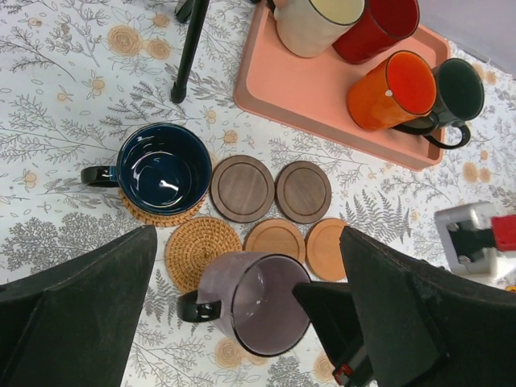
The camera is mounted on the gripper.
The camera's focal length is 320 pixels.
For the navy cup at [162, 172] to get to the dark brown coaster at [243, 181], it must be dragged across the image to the right.
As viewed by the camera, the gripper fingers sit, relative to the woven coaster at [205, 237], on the right.
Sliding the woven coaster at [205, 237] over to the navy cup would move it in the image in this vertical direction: up.
